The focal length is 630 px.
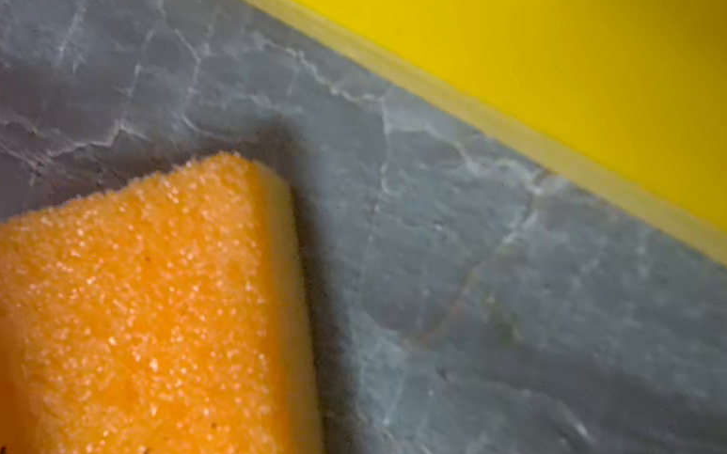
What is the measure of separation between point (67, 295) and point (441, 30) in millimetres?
77

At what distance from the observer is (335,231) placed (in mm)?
120

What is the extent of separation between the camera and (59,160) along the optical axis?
0.453ft

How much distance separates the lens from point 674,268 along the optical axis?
0.107m

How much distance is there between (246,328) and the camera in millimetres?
100

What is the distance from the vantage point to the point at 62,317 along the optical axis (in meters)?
0.107

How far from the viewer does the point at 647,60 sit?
103 mm

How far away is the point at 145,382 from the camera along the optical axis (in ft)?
0.331

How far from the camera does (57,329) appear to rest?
0.107 meters

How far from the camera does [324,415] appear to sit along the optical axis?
11.3 cm

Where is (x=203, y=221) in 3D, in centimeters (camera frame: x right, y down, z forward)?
(-2.8, -0.1, 10.6)

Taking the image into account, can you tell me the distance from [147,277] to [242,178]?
0.023 metres

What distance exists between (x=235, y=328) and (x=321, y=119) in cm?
4.5

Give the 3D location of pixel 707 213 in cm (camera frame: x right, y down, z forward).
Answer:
(4.8, -0.1, 9.7)

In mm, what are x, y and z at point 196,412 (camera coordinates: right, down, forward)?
(-27, 28, 98)

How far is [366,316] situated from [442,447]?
0.025m

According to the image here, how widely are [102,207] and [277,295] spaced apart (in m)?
0.036
